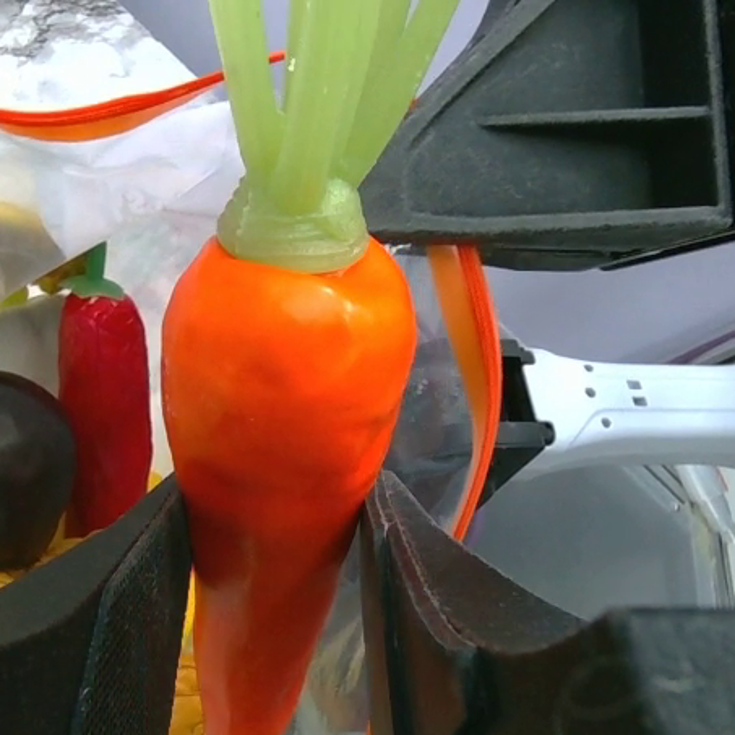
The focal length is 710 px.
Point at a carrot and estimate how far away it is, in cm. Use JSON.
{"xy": [287, 323], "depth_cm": 9.8}
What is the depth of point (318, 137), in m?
0.090
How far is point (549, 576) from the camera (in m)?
0.582
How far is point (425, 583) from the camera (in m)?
0.086
